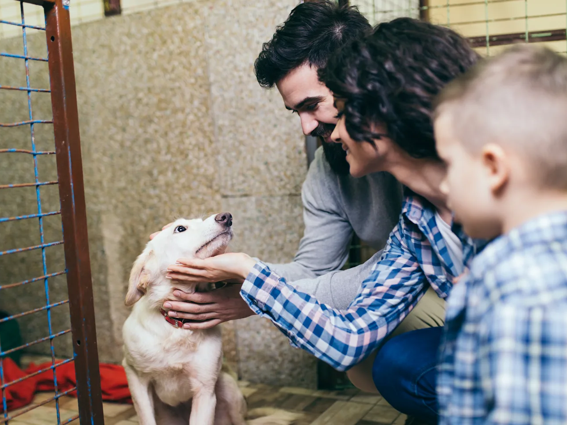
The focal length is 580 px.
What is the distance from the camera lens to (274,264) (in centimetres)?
202

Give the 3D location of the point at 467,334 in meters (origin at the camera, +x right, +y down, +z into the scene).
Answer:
(0.28, 0.19, 0.88)

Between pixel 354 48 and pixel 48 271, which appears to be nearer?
pixel 354 48

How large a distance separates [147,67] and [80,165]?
53.9 inches

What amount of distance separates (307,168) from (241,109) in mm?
397

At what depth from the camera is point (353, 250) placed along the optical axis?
2.52 meters

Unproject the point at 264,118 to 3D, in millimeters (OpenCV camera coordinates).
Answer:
(-82, -408, 2496)

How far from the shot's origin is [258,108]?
2493 mm

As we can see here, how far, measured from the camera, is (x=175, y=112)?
2.66 m

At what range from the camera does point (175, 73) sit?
2.63 m

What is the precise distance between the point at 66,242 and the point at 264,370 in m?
1.39

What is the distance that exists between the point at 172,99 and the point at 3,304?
1625 millimetres

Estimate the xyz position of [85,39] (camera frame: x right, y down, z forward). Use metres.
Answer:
(-0.97, -0.85, 2.82)

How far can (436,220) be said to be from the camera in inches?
54.4

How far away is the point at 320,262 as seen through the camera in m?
2.00

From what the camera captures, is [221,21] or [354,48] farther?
[221,21]

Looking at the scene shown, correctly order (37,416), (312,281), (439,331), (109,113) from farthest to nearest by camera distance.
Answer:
1. (109,113)
2. (37,416)
3. (312,281)
4. (439,331)

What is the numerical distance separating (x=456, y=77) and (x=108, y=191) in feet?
6.95

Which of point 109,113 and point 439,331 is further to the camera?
point 109,113

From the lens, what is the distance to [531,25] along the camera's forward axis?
3157mm

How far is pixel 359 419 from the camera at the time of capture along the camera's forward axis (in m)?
2.15

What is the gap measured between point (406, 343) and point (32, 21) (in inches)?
116

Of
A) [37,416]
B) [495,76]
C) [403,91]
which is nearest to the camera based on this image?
[495,76]
